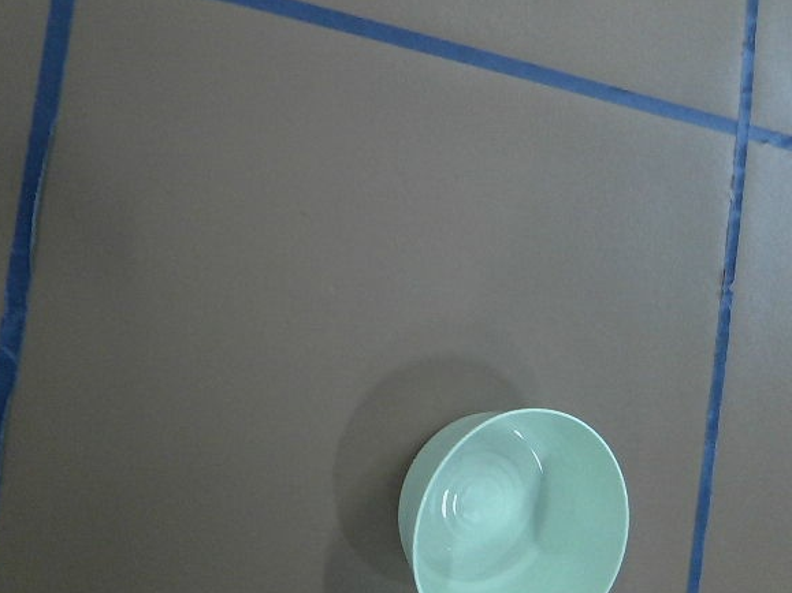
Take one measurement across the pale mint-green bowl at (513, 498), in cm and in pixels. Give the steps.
Physical size ≈ 11.9 cm
Edges: (400, 507), (627, 507)
Apparent size = 627 − 400 = 227 px
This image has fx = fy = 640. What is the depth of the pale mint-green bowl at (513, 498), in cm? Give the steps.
Distance = focal length × physical size / apparent size = 640 × 11.9 / 227 = 33.6 cm
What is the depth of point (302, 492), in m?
0.314
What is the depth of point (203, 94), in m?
0.299
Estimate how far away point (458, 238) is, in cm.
34.2
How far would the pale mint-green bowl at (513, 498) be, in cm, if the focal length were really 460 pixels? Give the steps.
Distance = focal length × physical size / apparent size = 460 × 11.9 / 227 = 24.1 cm
